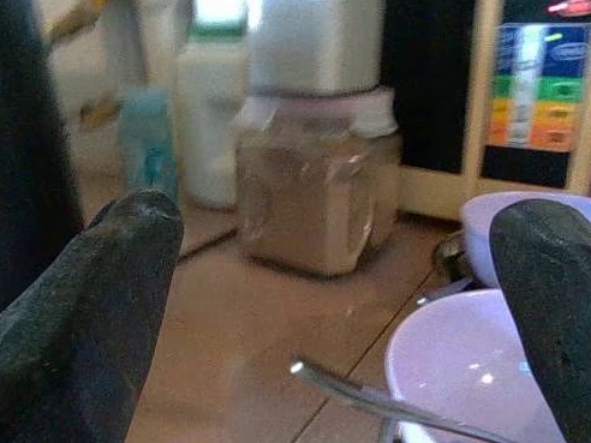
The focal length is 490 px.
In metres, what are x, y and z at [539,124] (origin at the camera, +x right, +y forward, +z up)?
(0.203, 0.391, 0.081)

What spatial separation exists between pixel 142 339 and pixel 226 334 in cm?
25.7

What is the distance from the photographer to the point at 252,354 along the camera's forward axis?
1.020 feet

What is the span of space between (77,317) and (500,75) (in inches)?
16.19

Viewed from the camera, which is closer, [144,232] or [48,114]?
[144,232]

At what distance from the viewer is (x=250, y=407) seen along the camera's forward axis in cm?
27.0

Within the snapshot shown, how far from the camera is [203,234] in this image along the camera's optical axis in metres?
0.48

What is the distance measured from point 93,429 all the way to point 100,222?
0.04 metres

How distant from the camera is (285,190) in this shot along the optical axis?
0.38 m

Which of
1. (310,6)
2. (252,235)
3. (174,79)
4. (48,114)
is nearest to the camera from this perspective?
(48,114)

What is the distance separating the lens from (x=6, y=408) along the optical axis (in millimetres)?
54

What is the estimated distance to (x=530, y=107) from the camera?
0.39 meters

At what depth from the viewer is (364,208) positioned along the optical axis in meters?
0.38

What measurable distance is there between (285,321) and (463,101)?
246mm

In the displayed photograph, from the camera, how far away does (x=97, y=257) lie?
73 mm

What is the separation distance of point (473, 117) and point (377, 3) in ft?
0.43

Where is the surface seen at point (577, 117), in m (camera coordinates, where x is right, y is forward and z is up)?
(0.226, 0.376, 0.084)

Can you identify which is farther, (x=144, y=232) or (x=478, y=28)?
(x=478, y=28)

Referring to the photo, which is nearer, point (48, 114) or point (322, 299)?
point (48, 114)

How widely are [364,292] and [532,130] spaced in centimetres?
19.7

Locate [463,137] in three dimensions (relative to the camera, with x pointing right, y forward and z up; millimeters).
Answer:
(151, 427, 76)

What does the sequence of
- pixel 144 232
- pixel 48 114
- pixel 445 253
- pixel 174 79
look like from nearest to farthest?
pixel 144 232 → pixel 48 114 → pixel 445 253 → pixel 174 79

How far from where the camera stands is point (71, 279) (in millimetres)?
68
